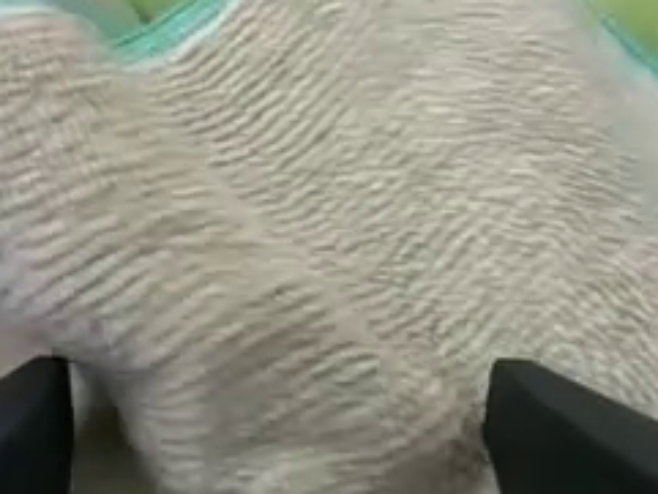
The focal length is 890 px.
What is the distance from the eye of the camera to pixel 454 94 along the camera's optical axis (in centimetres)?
11.3

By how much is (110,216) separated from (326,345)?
0.091ft

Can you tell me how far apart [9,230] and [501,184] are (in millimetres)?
59

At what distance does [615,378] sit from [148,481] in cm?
5.7

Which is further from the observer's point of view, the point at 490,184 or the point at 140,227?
the point at 490,184

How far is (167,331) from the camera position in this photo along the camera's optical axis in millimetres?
92

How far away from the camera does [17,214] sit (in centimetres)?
8.7

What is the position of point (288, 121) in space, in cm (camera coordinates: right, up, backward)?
(-0.5, 1.5, -10.6)

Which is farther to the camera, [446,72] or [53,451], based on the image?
[446,72]

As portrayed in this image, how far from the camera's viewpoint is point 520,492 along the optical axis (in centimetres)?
10.1

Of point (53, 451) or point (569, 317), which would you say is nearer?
point (53, 451)

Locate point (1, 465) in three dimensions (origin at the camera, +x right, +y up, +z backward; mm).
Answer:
(-29, -19, -75)

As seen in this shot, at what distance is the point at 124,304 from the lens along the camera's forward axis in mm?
91

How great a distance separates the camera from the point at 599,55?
0.121 metres

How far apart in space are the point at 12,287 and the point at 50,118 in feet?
0.059

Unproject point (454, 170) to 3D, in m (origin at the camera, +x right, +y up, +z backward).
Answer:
(0.015, 0.009, -0.111)

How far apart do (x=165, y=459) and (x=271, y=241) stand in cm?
2.7

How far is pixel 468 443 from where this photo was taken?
106mm

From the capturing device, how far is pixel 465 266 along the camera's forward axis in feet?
0.358

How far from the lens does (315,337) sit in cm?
9.8
